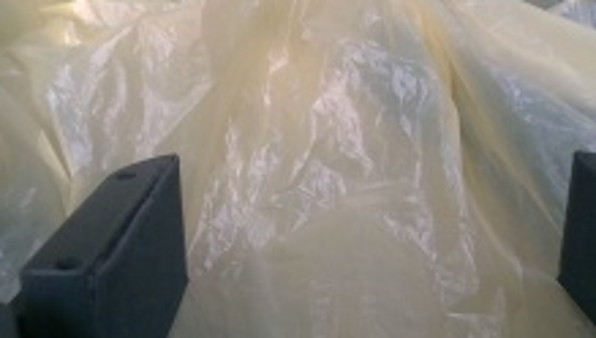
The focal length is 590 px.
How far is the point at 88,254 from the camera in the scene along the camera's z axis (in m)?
0.069

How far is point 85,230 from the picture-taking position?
0.246ft

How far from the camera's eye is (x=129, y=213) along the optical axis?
7.9 cm

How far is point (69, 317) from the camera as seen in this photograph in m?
0.066
